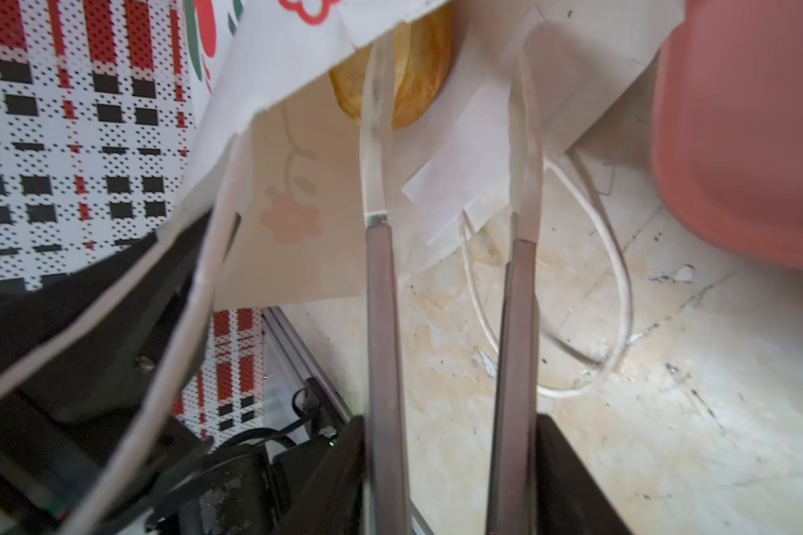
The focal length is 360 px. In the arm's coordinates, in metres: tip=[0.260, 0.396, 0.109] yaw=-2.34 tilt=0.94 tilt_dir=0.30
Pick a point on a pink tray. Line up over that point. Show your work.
Pink tray: at (802, 149)
Where the gripper would land: (439, 440)
Offset right in the image ~ 0.056 m
Offset up in the image ~ 0.073 m
Image right, in the arm's axes = (cos(yaw), sin(yaw)) = (cos(-2.34), sin(-2.34)) = (-0.696, -0.718)
Image up, in the arm's axes = (-sin(yaw), cos(yaw)) = (0.718, -0.696)
Move = offset right * image right + offset up * image up = 0.056 * (-0.696, -0.718) + 0.073 * (0.718, -0.696) = (0.013, -0.091) m
Target = tip + move = (0.260, 0.396) + (0.013, -0.091) = (0.273, 0.305) m
Distance to move = sqrt(0.013**2 + (-0.091)**2) = 0.092 m
Lined up to begin with (within 0.02 m)? 0.092 >= 0.02, so no
